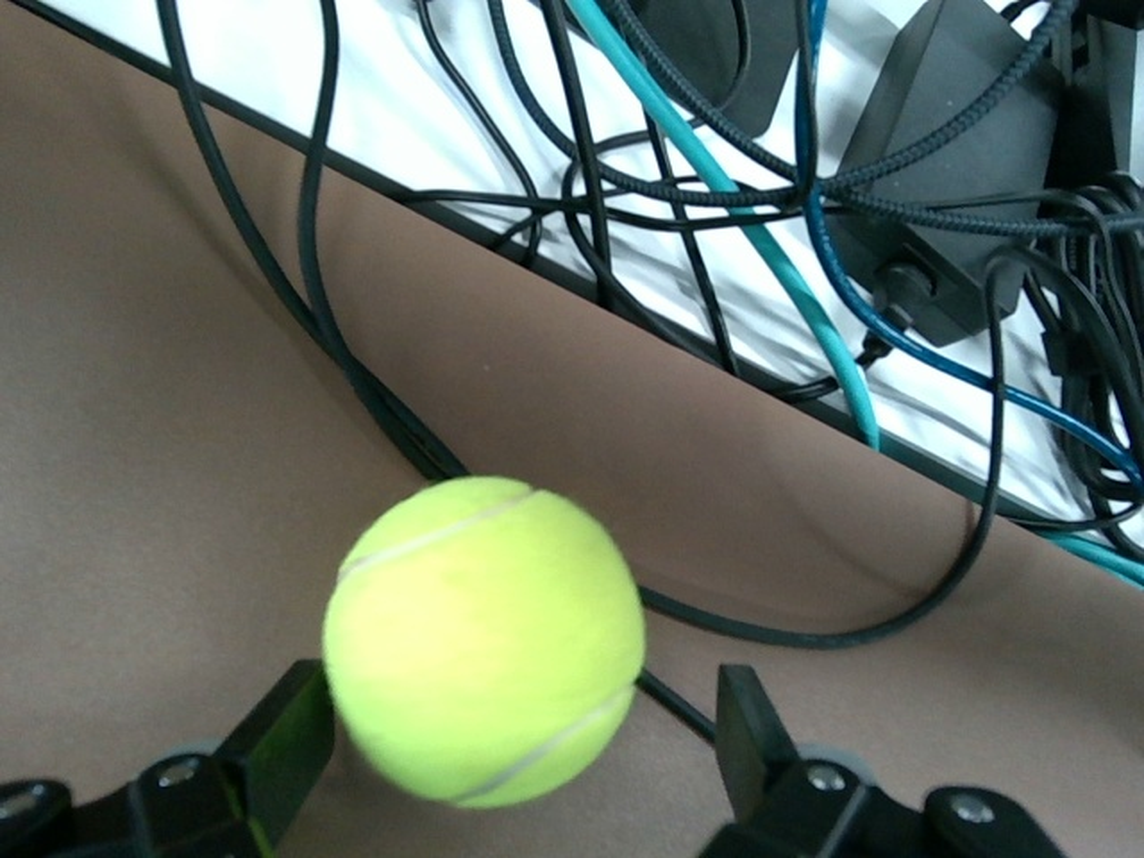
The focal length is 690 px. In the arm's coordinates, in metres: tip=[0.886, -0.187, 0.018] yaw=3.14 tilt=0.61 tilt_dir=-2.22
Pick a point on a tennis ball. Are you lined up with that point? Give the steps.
Tennis ball: pixel (483, 633)
Where the gripper would land if lowered straight down: (531, 683)
Offset right in the picture ~ -0.022 m
Offset up in the picture ~ 0.009 m
Picture right, in the arm's axes = (cos(yaw), sin(yaw)) = (cos(3.14), sin(3.14)) = (-1.000, 0.002)
Picture up, in the arm's axes = (-sin(yaw), cos(yaw)) = (-0.002, -1.000)
Move = offset right * picture right + offset up * picture up = -0.022 * (-1.000, 0.002) + 0.009 * (-0.002, -1.000) = (0.022, -0.009) m
Target = tip + move = (0.886, -0.187) + (0.022, -0.009) = (0.908, -0.196) m
Distance to move = sqrt(0.022**2 + (-0.009)**2) = 0.024 m
Lined up (within 0.02 m)? 0.024 >= 0.02, so no
